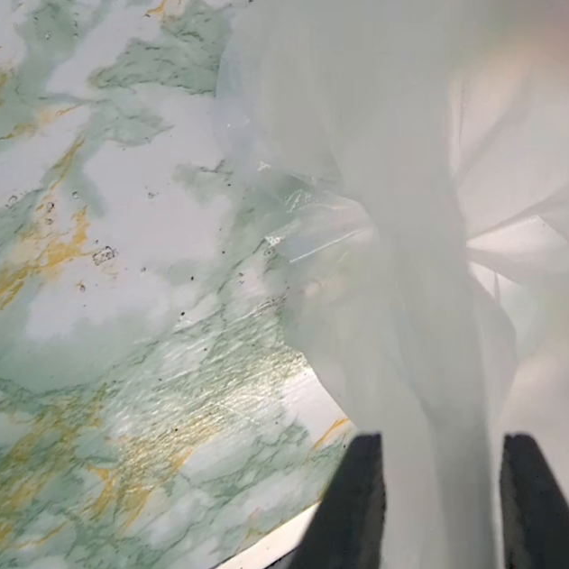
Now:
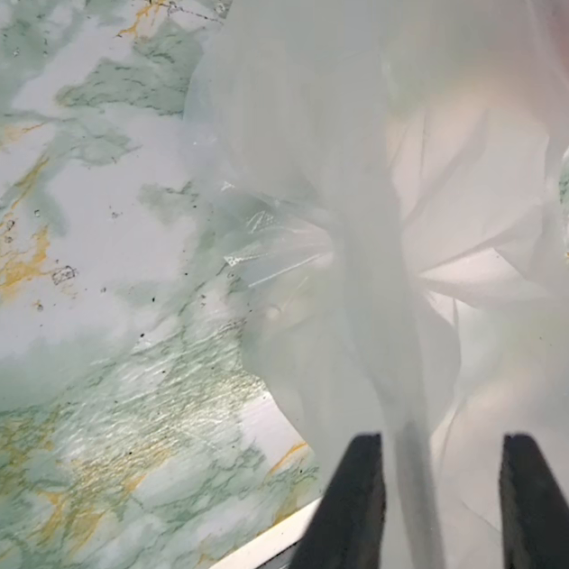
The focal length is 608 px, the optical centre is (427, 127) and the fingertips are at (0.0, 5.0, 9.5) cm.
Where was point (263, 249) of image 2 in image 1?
[303, 226]
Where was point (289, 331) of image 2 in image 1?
[328, 307]
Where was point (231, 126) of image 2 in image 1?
[263, 104]
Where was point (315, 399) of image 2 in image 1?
[359, 374]
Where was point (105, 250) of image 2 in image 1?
[143, 229]
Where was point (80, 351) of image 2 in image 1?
[123, 330]
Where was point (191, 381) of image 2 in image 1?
[233, 359]
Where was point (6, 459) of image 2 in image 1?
[57, 436]
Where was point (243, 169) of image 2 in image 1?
[276, 147]
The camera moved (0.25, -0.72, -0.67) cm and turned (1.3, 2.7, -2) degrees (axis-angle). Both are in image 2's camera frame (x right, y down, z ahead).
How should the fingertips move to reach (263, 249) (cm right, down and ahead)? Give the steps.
Match in image 1: (303, 226)
Lens distortion: small, but non-square pixels can throw off triangulation
Depth by eye ~ 31.6 cm
Right of the camera ~ -8.6 cm
Down from the camera ~ 6.0 cm
Offset = (right, down, depth) - fingertips = (-8.6, 6.0, 31.6) - (0.0, 5.0, 9.5) = (-8.6, 1.0, 22.1) cm
Would closing now pinch that exact spot? no
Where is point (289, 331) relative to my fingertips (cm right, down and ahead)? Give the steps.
Match in image 1: (328, 307)
Lens distortion: small, but non-square pixels can throw off triangulation
Depth by eye ~ 31.5 cm
Right of the camera ~ -7.2 cm
Down from the camera ~ 10.0 cm
Offset = (right, down, depth) - fingertips = (-7.2, 10.0, 31.5) - (0.0, 5.0, 9.5) = (-7.2, 5.0, 22.0) cm
Would closing now pinch that exact spot? no
